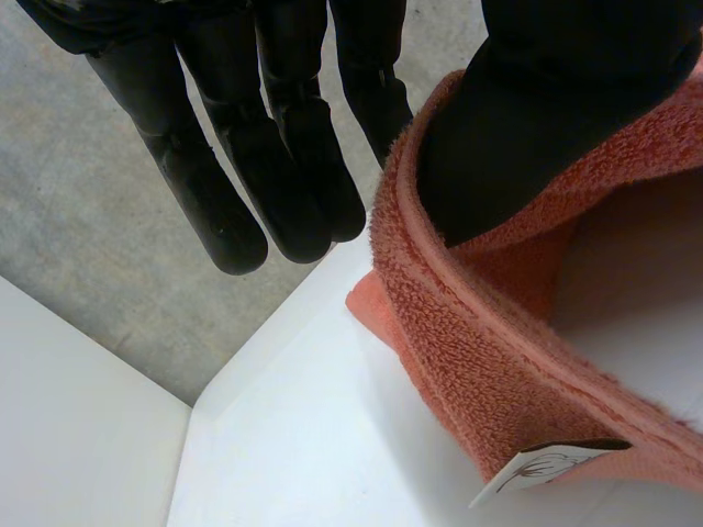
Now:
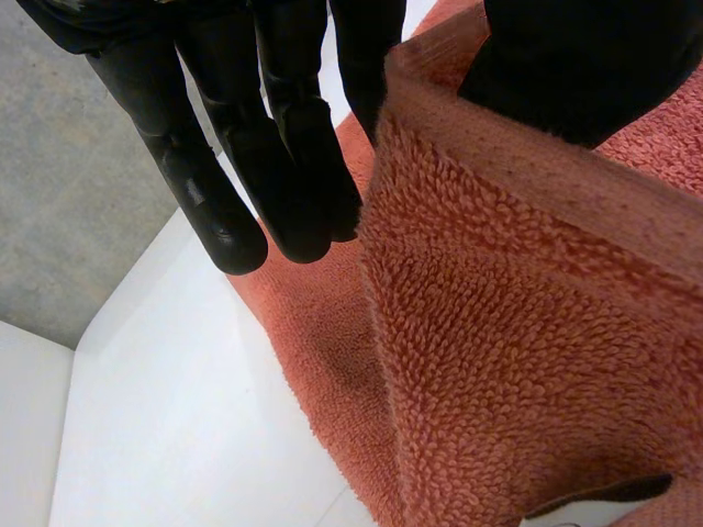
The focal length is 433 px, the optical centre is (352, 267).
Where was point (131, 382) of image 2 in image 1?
[244, 454]
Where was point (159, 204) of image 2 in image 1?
[284, 281]
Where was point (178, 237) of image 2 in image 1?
[299, 314]
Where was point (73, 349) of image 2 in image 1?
[190, 406]
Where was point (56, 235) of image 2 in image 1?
[195, 301]
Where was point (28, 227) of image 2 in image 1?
[175, 292]
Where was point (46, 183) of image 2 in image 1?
[195, 256]
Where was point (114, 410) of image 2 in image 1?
[226, 479]
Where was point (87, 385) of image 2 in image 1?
[201, 447]
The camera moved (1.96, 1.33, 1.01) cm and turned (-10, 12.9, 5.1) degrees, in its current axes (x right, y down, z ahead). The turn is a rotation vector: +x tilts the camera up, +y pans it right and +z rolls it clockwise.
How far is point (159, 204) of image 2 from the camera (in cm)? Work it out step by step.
In image 1: (284, 281)
Lens distortion: small
Without the rotation = (284, 281) rotated by (10, -12.9, -5.1) degrees = (176, 214)
Disparity in x = 176 - 159 = 17 px
Pixels from centre = 176 - 352 = -176 px
Depth = (focal length * move right - pixels from centre * move ahead) / disparity = (433 * 1.96 - (-176) * 1.01) / 17 = (848.68 - (-177.76)) / 17 = 1026.44 / 17 = 60.4 cm
